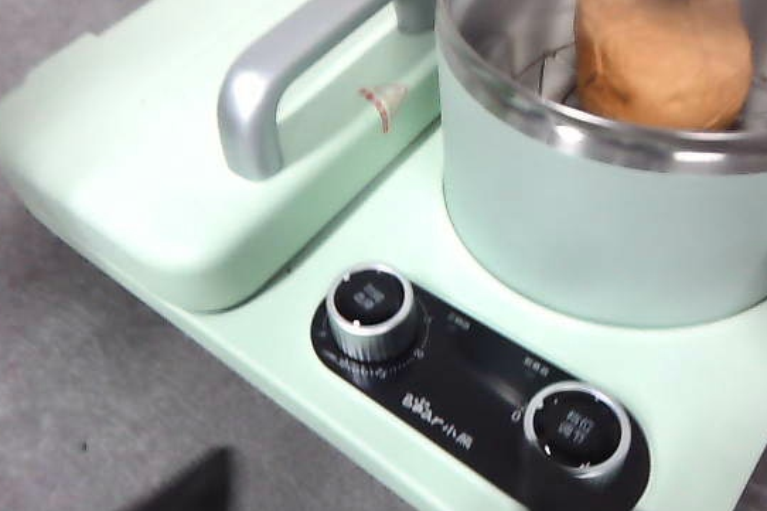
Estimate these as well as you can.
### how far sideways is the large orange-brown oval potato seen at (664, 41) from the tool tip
right by 9 cm

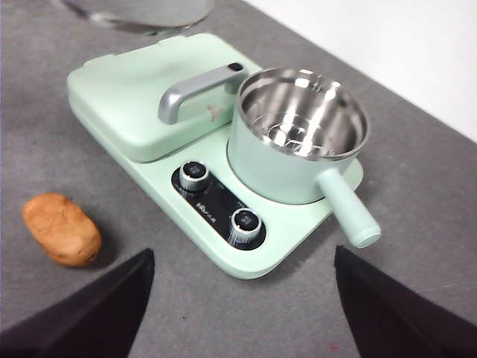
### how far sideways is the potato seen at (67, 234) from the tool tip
left by 18 cm

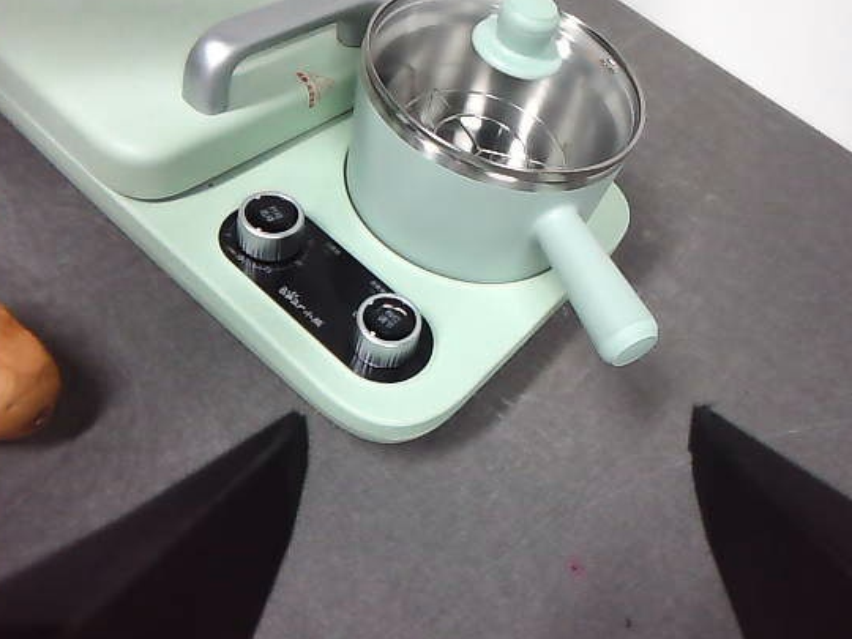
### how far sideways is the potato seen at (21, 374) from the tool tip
left by 21 cm

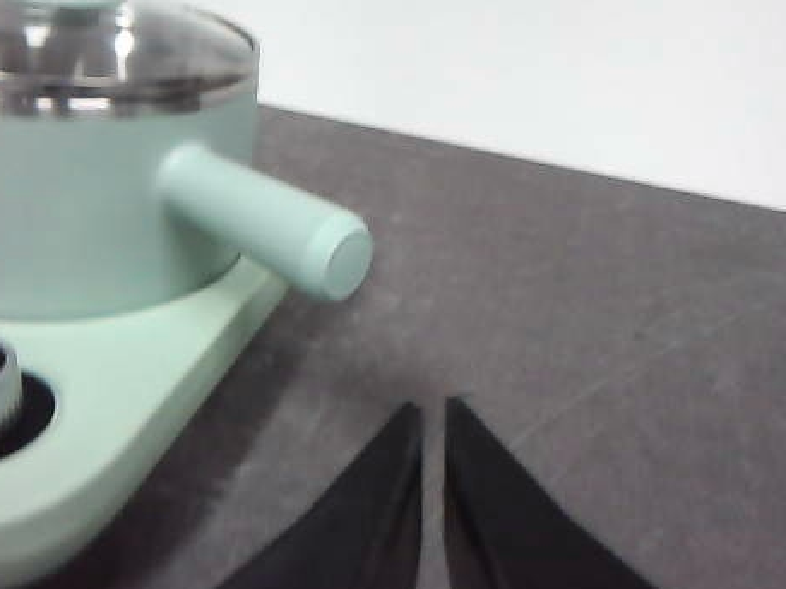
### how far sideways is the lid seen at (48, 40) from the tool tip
left by 13 cm

